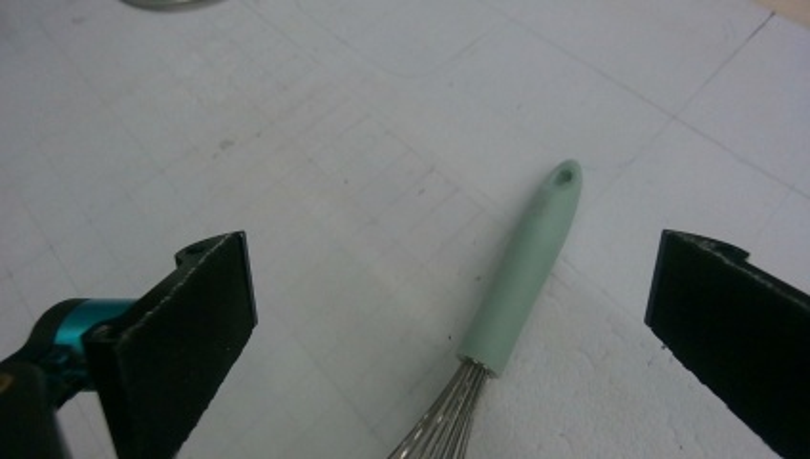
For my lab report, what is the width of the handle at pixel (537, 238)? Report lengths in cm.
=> 2.2 cm
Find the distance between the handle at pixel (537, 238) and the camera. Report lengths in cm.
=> 20.0 cm
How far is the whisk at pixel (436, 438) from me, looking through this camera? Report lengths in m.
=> 0.181 m
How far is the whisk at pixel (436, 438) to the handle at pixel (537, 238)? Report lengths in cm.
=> 10.3 cm
